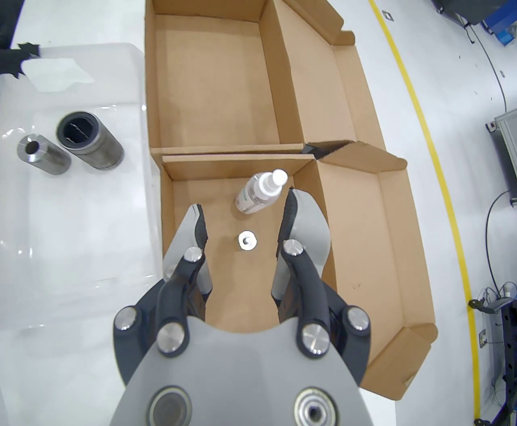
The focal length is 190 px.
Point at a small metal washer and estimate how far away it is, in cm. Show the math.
Position in the image: (248, 241)
Edges: (247, 230), (247, 250)
Size in the image = 250 − 230 = 20 px
Actual size ≈ 3.0 cm
Depth = focal length × actual size / size in the image = 190 × 3.0 / 20 = 28.5 cm
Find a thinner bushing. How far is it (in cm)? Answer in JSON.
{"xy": [42, 154], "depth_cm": 21.8}
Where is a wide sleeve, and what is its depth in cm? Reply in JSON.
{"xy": [89, 139], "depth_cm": 21.5}
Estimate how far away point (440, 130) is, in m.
1.50
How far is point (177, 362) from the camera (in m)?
0.05
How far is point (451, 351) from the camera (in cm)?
117.6
